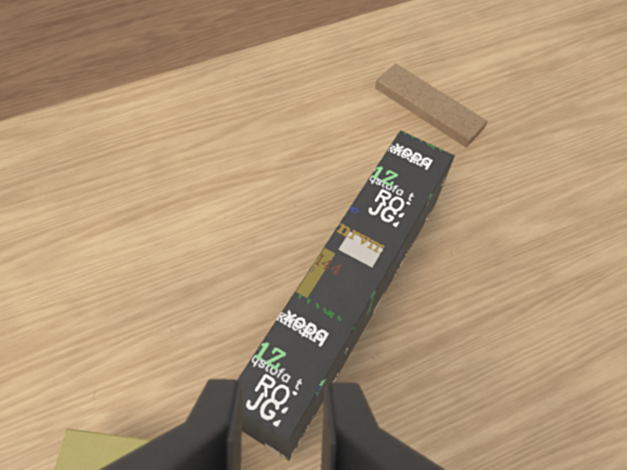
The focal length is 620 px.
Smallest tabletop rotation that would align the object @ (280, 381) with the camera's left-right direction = 60°
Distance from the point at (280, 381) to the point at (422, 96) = 8.7 inches
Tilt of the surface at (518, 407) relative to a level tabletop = 0°
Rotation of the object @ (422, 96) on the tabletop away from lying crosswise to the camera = 41°
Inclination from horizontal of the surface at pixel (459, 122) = 0°
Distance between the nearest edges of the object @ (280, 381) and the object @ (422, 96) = 1.9 inches
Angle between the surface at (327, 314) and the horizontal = 0°
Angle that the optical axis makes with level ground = 62°
